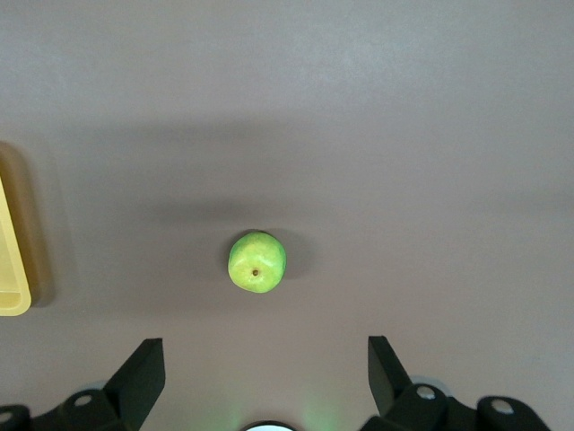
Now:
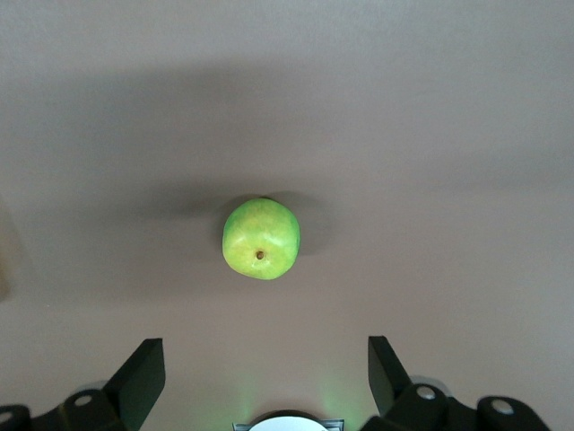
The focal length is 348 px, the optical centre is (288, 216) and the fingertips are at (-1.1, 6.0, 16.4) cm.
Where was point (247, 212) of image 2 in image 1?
[248, 240]
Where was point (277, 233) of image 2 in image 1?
[268, 257]
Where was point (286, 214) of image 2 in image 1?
[276, 243]
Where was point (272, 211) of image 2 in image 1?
[266, 241]
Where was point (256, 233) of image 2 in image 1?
[253, 256]
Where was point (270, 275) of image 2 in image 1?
[262, 288]
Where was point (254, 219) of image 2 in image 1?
[252, 245]
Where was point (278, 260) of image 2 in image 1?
[268, 277]
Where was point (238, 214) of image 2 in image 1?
[241, 242]
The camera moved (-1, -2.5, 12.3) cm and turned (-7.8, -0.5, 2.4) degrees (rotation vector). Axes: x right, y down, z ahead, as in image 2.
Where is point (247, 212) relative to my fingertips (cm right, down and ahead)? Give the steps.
Same point in image 1: (248, 240)
Lens distortion: small
Corrected for the turn = (248, 240) rotated by (7.8, 0.5, -2.4) degrees = (251, 194)
Shift in y = 194 - 212 = -18 px
Pixels from centre = 194 - 216 = -22 px
Depth = (focal length * move down - pixels from centre * move ahead) / shift = (348 * (-2.5) - (-22) * 12.3) / (-18) = (-870 - (-270.6)) / (-18) = -599.4 / (-18) = 33.3 cm
Right of the camera = (x - centre x) * depth / focal length = (247 - 288) * 33.3 / 348 = -3.9 cm
Down from the camera = (y - centre y) * depth / focal length = (212 - 216) * 33.3 / 348 = -0.4 cm
Offset = (right, down, depth) - fingertips = (-3.9, -0.4, 33.3) - (-1.1, 6.0, 16.4) = (-2.8, -6.4, 16.9) cm
If I closed now, would that point be between the fingertips? no
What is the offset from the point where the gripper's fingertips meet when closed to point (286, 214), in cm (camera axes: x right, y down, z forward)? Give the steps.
Same point in image 1: (276, 243)
Lens distortion: small
Corrected for the turn = (276, 243) rotated by (7.8, 0.5, -2.4) degrees = (279, 196)
Shift in y = 196 - 214 = -18 px
Pixels from centre = 196 - 216 = -20 px
Depth = (focal length * move down - pixels from centre * move ahead) / shift = (348 * (-2.5) - (-20) * 12.3) / (-18) = (-870 - (-246)) / (-18) = -624 / (-18) = 34.7 cm
Right of the camera = (x - centre x) * depth / focal length = (286 - 288) * 34.7 / 348 = -0.2 cm
Down from the camera = (y - centre y) * depth / focal length = (214 - 216) * 34.7 / 348 = -0.2 cm
Offset = (right, down, depth) - fingertips = (-0.2, -0.2, 34.7) - (-1.1, 6.0, 16.4) = (0.9, -6.2, 18.3) cm
If I closed now, would that point be between the fingertips? no
